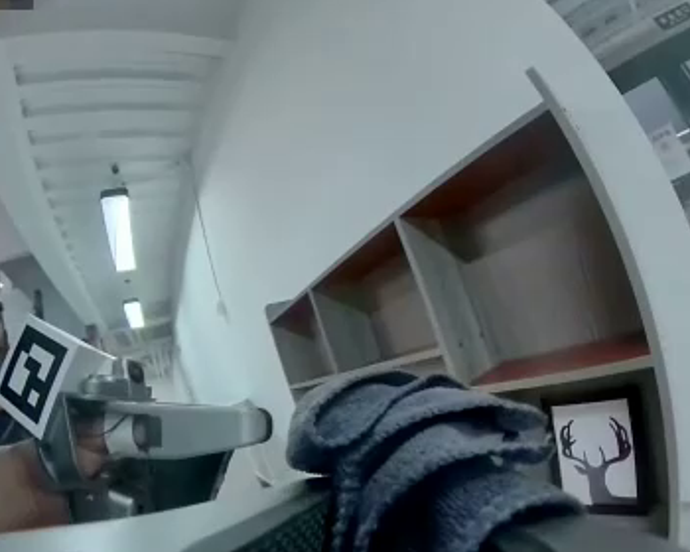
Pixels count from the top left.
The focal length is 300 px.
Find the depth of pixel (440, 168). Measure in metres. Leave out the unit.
0.538

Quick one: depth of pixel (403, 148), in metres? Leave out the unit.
0.608

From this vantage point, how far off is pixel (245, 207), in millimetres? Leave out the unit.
1352

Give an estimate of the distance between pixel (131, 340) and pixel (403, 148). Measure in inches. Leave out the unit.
166.4

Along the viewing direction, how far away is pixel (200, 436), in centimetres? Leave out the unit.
16.8

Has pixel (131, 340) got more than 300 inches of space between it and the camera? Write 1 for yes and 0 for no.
0

